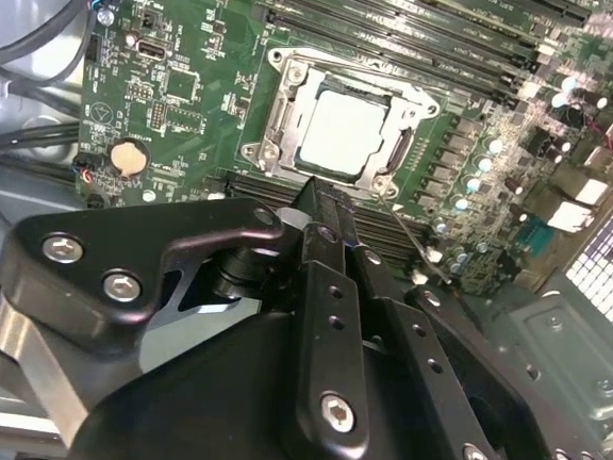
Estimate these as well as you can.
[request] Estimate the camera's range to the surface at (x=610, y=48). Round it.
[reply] Around 24 cm.
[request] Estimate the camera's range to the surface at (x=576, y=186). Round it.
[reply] Around 26 cm.
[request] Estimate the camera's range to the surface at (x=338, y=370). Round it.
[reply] Around 7 cm.
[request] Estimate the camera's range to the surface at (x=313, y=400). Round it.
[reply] Around 6 cm.
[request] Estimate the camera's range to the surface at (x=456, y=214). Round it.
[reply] Around 29 cm.
